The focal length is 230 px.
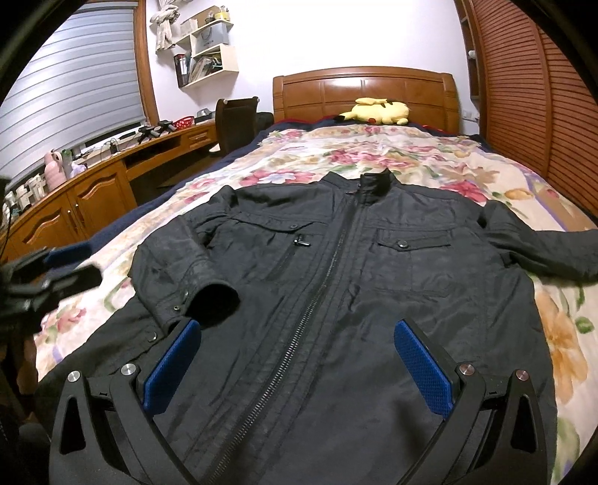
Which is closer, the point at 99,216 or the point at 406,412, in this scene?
the point at 406,412

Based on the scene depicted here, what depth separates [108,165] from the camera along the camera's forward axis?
82.7 cm

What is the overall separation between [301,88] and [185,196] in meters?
1.300

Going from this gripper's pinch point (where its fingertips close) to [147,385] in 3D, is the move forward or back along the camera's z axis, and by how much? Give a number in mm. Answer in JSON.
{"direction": "back", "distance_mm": 72}

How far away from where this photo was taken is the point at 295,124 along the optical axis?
1.402 metres

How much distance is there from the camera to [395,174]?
54.0 cm

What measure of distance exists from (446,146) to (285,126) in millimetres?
1021

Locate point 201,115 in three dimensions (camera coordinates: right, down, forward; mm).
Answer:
(-835, -1189, 1670)

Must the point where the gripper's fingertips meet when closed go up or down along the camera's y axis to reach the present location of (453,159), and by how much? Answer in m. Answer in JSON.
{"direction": "up", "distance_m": 0.347}

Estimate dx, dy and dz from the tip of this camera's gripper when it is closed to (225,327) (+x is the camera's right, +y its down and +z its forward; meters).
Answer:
(-0.074, 0.036, 0.091)

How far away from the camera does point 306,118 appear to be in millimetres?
1476

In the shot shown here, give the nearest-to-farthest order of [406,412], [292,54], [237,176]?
[406,412]
[237,176]
[292,54]

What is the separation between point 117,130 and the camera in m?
1.119

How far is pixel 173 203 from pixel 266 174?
0.941 feet

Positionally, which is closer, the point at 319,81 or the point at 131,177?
the point at 131,177

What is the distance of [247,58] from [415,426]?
215.4cm

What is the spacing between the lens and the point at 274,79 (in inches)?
56.56

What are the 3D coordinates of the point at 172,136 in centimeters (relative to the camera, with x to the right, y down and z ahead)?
(-78.6, -72.7, 119.4)

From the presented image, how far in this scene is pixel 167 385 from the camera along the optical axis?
0.223 feet

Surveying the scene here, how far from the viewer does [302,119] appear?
4.877ft

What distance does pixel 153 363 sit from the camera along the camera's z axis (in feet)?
0.223

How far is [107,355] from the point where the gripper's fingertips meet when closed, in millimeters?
240

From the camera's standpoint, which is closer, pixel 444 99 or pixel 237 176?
pixel 237 176

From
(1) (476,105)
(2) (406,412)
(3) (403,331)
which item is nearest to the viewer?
(3) (403,331)

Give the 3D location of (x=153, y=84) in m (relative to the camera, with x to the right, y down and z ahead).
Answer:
(-1.119, -1.303, 1.206)

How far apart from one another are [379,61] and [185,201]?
60.78 inches

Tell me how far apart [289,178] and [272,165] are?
187 millimetres
